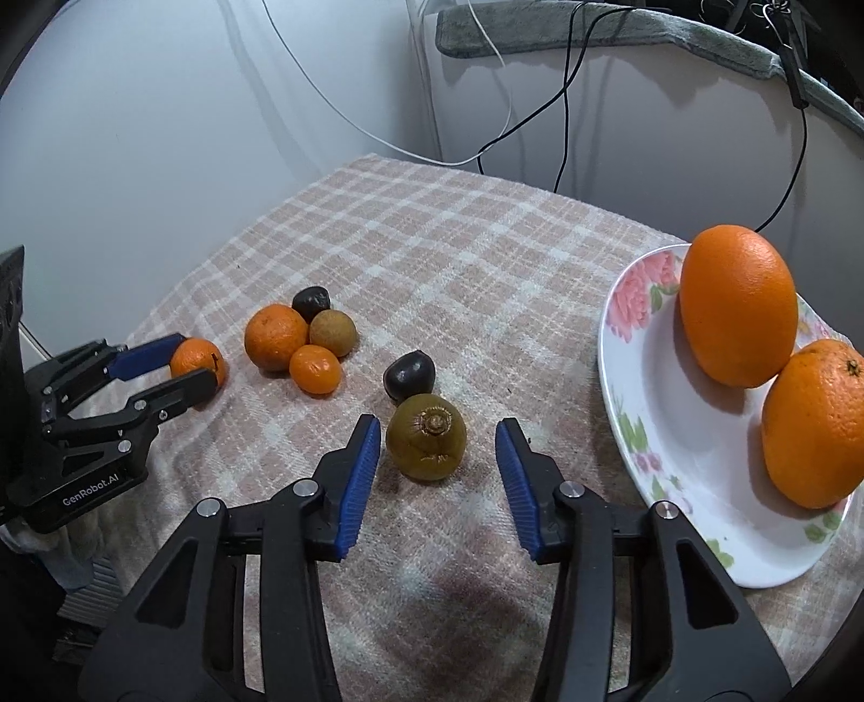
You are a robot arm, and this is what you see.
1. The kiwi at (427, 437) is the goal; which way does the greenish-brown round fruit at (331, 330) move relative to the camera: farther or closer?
Closer.
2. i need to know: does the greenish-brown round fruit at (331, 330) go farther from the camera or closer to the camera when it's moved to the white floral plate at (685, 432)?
Closer.
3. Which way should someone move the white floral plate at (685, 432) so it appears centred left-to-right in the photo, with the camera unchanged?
Left.
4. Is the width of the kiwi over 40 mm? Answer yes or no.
No.
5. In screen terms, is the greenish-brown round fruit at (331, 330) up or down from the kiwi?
Up.
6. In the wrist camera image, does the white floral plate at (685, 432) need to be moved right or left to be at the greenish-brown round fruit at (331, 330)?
Left.
